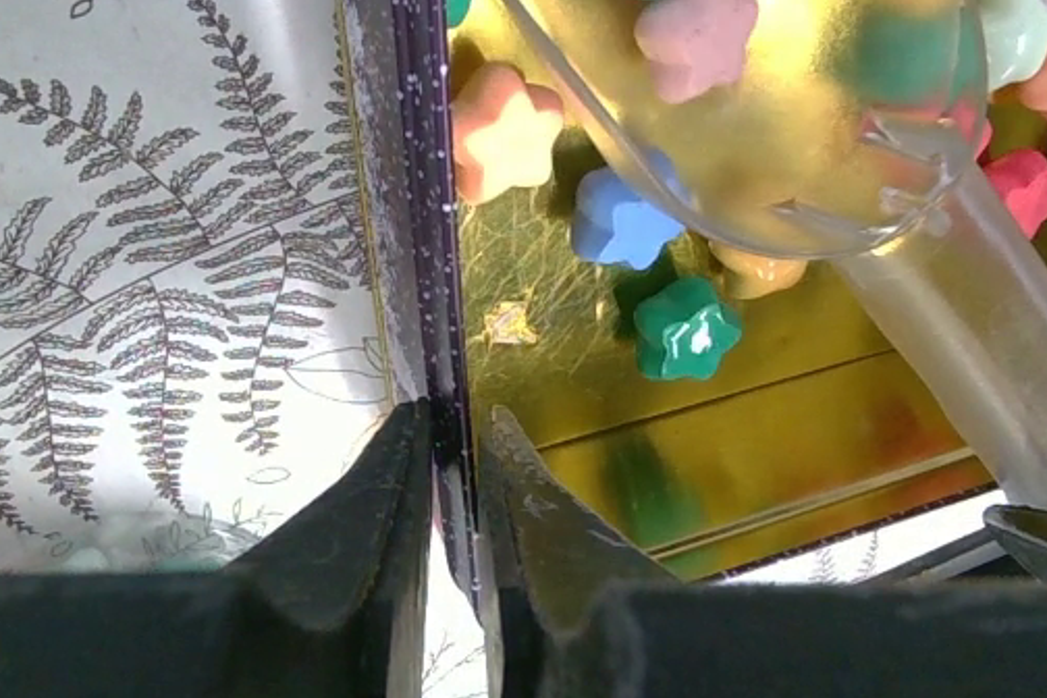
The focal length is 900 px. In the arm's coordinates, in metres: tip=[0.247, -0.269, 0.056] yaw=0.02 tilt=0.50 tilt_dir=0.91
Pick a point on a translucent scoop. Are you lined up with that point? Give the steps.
Translucent scoop: pixel (819, 152)
Where the gripper would land: (393, 311)
Offset right in the picture ≈ 0.063 m
Offset up in the picture ≈ 0.041 m
Picture right, in the arm's axes = (cos(yaw), sin(yaw)) = (cos(0.02), sin(0.02)) = (1.000, 0.020)
Picture up, in the arm's axes = (-sin(yaw), cos(yaw)) = (-0.020, 1.000)
Move = offset right × picture right + offset up × picture up = 0.063 × (1.000, 0.020) + 0.041 × (-0.020, 1.000) = (0.062, 0.042) m
Target = tip + move = (0.247, -0.269) + (0.062, 0.042) = (0.309, -0.227) m
Distance to move = √(0.062² + 0.042²) = 0.075 m
Lined up (within 0.02 m)? 0.075 ≥ 0.02, so no
